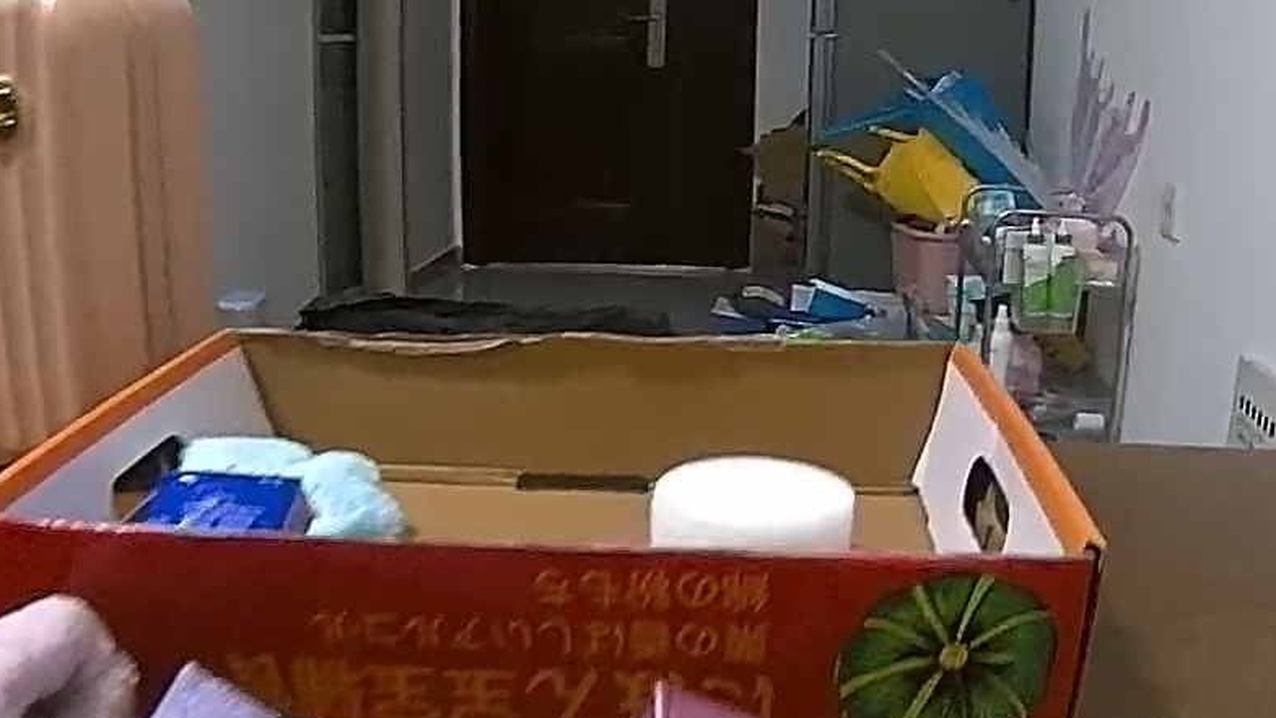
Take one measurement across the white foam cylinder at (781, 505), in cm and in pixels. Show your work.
True size ≈ 5.9 cm
Edge pixels: (652, 501), (853, 508)
Size in pixels = √((853 − 652)² + (508 − 501)²) = 201 px
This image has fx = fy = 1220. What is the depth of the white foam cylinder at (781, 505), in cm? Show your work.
Depth = focal length × true size ÷ size in pixels = 1220 × 5.9 ÷ 201 = 35.8 cm
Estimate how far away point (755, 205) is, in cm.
477.0
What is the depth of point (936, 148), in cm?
262.0
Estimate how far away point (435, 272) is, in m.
4.62
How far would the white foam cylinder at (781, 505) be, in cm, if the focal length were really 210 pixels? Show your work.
Depth = focal length × true size ÷ size in pixels = 210 × 5.9 ÷ 201 = 6.2 cm
